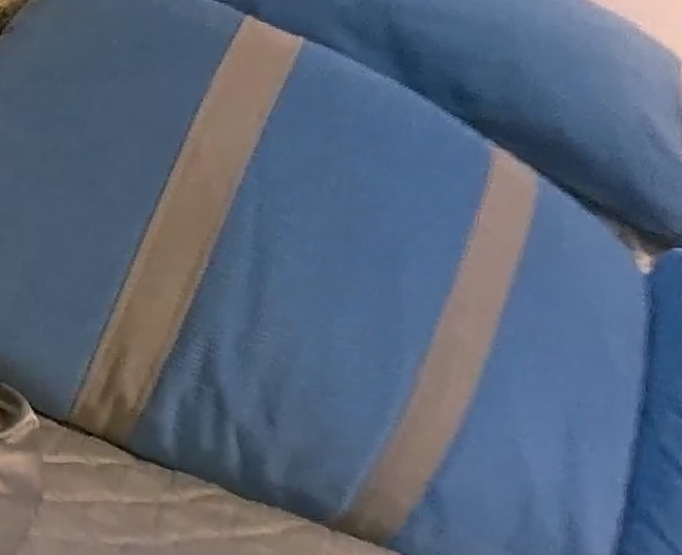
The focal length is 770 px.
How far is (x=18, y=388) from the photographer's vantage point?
0.467m

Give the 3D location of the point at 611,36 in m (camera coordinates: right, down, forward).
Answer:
(0.287, -0.265, 0.754)

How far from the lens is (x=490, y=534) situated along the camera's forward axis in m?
0.530

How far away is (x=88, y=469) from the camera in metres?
0.453

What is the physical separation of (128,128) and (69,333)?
0.144 metres

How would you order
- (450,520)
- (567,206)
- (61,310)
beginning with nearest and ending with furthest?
1. (61,310)
2. (450,520)
3. (567,206)

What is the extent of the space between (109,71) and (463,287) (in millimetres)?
291

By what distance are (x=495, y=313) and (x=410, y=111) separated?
16.6 centimetres

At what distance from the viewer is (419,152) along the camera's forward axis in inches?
22.54

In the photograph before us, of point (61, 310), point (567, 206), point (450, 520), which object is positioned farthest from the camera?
point (567, 206)

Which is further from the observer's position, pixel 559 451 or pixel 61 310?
pixel 559 451

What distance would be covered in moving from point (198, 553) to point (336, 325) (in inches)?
7.05

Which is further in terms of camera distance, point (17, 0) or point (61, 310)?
point (17, 0)

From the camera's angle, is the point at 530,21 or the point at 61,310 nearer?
the point at 61,310

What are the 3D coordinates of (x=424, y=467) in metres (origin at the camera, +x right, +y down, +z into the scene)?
(0.060, 0.130, 0.523)

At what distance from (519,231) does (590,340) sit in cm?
10.3

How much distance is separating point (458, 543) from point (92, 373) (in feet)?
0.934

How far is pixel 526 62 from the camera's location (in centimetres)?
69.3

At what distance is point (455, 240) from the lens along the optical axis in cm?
56.1

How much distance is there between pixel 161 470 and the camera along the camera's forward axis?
49.8 centimetres

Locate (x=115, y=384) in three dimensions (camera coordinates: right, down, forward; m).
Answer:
(-0.147, 0.068, 0.481)

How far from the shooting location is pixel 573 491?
0.552 metres

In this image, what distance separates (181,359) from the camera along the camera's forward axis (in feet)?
1.600
